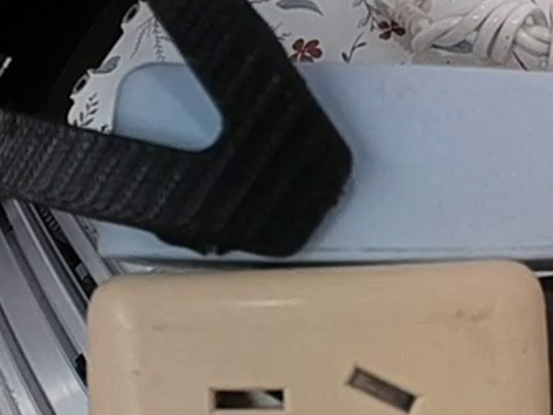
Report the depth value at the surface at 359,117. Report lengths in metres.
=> It's roughly 0.072 metres from the lens.
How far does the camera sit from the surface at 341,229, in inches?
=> Close to 2.6 inches.
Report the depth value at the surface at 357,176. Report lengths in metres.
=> It's roughly 0.069 metres from the lens.
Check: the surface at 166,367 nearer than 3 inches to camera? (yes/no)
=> Yes
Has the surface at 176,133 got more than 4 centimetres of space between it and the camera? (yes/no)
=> Yes
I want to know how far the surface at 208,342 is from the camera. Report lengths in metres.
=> Around 0.059 metres.
